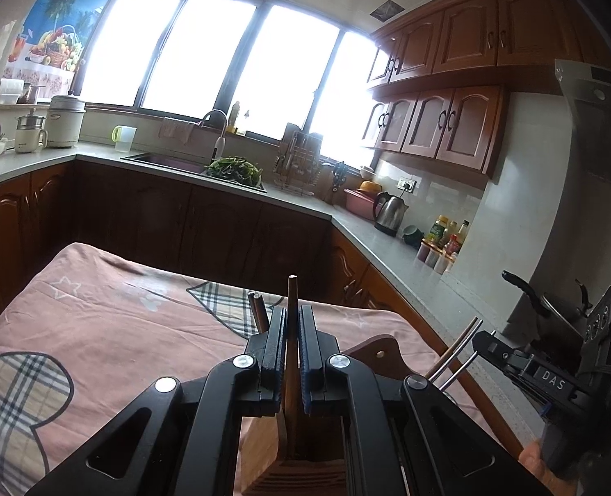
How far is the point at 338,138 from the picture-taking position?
73.95 inches

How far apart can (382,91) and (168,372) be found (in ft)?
6.014

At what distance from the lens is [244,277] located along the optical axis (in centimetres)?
133.1

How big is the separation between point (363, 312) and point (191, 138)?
1493mm

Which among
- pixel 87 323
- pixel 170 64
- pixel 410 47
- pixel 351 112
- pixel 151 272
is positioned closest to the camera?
pixel 87 323

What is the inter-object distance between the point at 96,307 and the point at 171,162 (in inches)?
50.88

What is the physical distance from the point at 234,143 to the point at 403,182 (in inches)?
46.38

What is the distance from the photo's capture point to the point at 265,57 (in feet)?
4.926

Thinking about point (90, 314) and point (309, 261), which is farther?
point (309, 261)

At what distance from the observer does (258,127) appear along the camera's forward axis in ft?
5.561

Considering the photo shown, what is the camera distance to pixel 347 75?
169.8cm

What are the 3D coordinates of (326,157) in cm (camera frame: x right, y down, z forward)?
(17.2, -70.9, 190.7)

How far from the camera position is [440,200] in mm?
1290

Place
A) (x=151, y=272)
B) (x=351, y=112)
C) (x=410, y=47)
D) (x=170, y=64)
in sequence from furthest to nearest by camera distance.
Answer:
(x=351, y=112)
(x=170, y=64)
(x=410, y=47)
(x=151, y=272)

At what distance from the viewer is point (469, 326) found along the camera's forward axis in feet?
0.642

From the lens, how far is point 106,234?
3.368 ft

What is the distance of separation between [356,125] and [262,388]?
206.2 centimetres

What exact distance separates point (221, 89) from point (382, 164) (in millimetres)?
1384

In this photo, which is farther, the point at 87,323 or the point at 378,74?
the point at 378,74

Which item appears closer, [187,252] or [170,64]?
[187,252]

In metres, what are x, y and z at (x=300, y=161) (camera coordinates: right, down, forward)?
(-0.028, -0.536, 1.517)

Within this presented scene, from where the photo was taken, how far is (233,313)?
40.9 centimetres

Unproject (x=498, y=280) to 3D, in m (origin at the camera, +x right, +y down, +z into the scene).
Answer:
(0.663, 0.110, 0.678)
